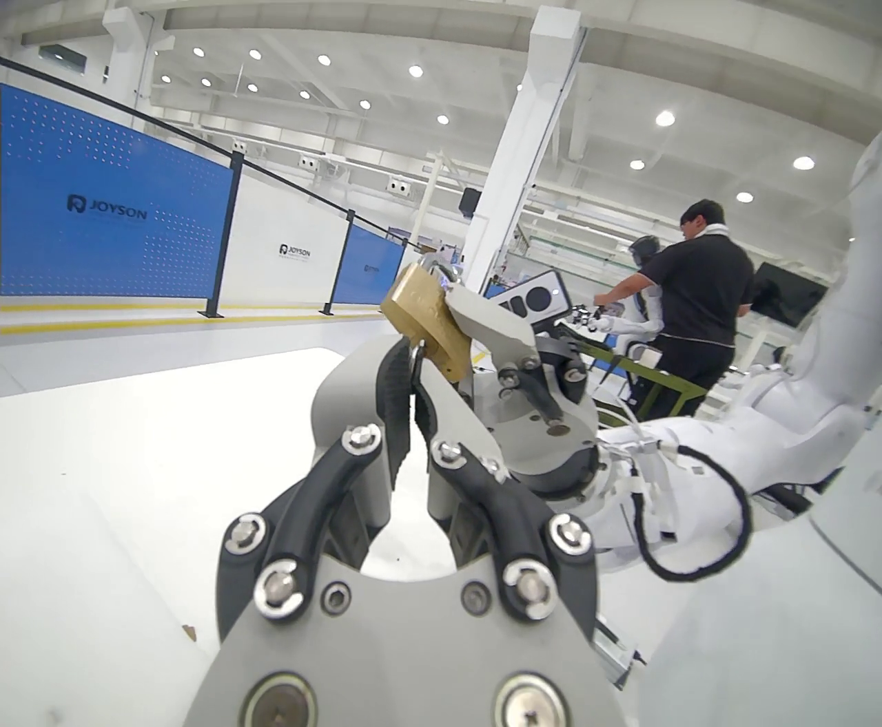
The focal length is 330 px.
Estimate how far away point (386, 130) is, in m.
5.987
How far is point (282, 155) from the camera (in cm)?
612.7
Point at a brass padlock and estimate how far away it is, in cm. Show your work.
Position in the image: (415, 306)
Endpoints: (394, 282), (470, 357)
Span in the image = sqrt((470 - 394)^2 + (357 - 282)^2) = 107 px
True span ≈ 4.2 cm
Distance = focal length * true span / span in the image = 330 * 4.2 / 107 = 13.0 cm
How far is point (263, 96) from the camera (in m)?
5.798
